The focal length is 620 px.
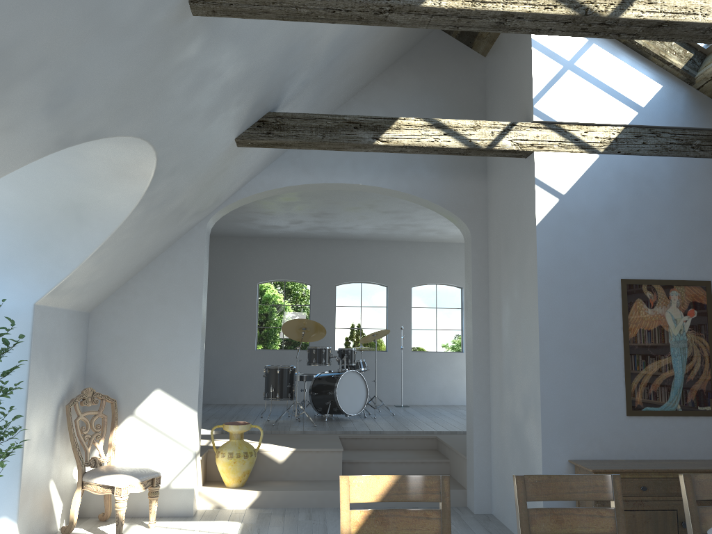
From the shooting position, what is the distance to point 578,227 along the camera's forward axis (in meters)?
4.84

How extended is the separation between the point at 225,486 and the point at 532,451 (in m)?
3.02

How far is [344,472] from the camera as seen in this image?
21.8 ft

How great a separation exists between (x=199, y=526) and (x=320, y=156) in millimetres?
3522

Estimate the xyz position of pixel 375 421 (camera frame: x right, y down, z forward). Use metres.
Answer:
(0.27, 2.12, 8.45)

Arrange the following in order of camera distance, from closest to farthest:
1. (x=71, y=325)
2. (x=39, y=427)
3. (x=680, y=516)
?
(x=680, y=516) → (x=39, y=427) → (x=71, y=325)

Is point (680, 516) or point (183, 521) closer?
point (680, 516)

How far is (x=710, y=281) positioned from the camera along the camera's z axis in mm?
4867

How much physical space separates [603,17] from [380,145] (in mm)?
2155

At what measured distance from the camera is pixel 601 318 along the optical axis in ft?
15.6

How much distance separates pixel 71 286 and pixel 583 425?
4.06 m

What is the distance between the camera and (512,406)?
208 inches

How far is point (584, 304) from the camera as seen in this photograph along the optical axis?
477cm

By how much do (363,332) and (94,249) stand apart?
23.1ft

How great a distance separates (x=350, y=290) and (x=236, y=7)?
335 inches

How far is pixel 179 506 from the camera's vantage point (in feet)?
18.2

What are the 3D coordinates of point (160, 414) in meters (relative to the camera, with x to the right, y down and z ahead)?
(-1.78, 1.34, 5.63)

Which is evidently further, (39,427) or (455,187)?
(455,187)

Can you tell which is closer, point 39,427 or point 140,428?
point 39,427

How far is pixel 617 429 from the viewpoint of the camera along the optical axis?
4.67 metres

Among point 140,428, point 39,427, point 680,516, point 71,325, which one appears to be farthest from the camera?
point 140,428

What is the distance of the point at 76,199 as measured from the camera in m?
4.33

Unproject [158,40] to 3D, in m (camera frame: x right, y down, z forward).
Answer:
(-0.93, -1.07, 2.92)
